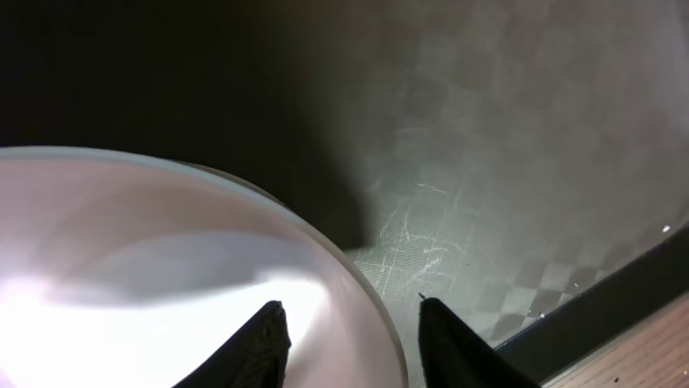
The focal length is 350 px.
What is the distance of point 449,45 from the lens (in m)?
0.102

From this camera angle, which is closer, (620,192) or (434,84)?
(434,84)

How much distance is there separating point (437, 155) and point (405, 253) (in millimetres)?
35

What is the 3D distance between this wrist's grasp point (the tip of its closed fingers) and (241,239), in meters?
0.036

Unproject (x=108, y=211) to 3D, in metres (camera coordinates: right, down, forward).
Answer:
(-0.063, 0.004, 0.092)

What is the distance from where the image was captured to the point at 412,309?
12.8 cm

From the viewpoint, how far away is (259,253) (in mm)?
102

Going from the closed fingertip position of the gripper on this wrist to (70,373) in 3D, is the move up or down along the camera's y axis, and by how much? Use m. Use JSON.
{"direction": "down", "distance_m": 0.021}

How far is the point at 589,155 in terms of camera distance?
0.401 feet

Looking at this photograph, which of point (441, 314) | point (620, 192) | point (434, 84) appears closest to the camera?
point (441, 314)

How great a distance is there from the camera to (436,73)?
10.4 centimetres

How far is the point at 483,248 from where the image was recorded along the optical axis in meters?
0.126

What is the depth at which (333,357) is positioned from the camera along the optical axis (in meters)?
0.109

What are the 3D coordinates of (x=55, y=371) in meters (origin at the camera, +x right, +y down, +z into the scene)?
(-0.088, 0.053, 0.105)

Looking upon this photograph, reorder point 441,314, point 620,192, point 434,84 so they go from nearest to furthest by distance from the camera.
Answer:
point 441,314
point 434,84
point 620,192

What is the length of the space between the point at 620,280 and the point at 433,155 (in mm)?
100

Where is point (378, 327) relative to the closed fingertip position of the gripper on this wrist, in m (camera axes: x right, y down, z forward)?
(0.010, 0.004, 0.004)

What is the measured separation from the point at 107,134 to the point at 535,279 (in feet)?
0.497

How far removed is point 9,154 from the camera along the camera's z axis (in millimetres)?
84

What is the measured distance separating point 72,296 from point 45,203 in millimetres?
29

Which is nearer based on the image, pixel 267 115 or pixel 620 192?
pixel 267 115

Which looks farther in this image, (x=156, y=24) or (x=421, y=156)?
(x=421, y=156)

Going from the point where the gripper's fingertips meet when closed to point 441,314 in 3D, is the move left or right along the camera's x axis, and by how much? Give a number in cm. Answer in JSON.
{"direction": "right", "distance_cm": 2.3}

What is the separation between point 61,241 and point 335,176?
0.250ft

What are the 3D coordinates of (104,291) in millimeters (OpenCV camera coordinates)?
(-69, 28, 99)

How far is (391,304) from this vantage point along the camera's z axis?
4.95 inches

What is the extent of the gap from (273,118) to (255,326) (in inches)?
2.20
